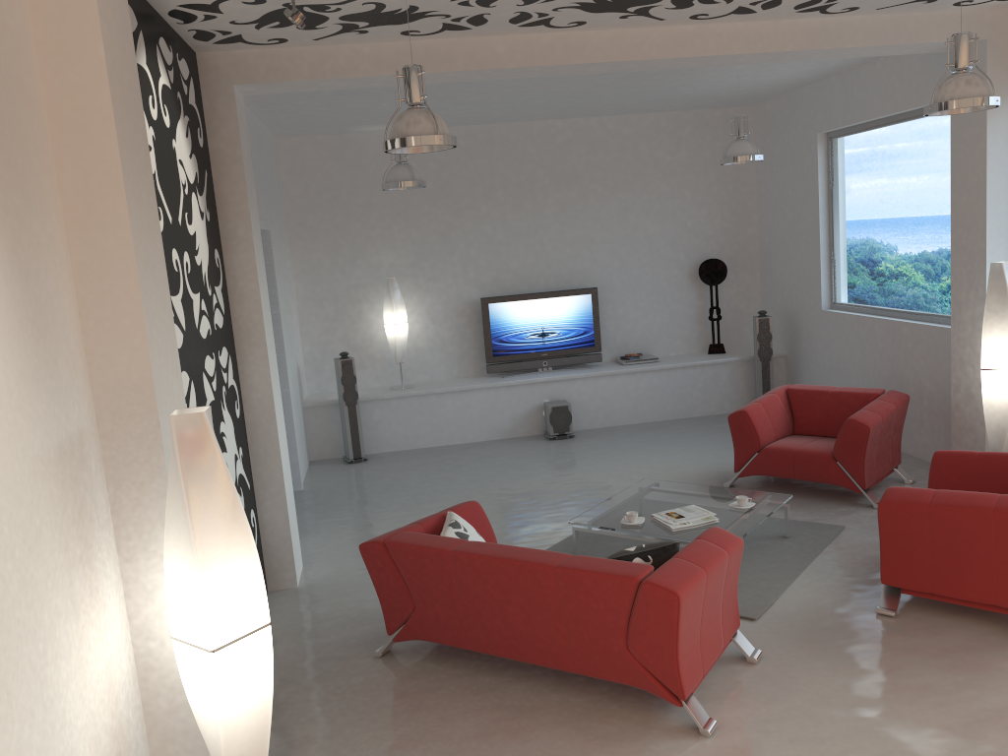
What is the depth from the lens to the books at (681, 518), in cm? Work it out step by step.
Edges: (651, 515), (718, 521)
Real size parallel to the image plane ~ 44.6 cm
Size in the image = sqrt((718 - 651)**2 + (521 - 515)**2) = 67 px
Focal length ~ 870 px
Depth = focal length * real size / size in the image = 870 * 44.6 / 67 = 579.1 cm
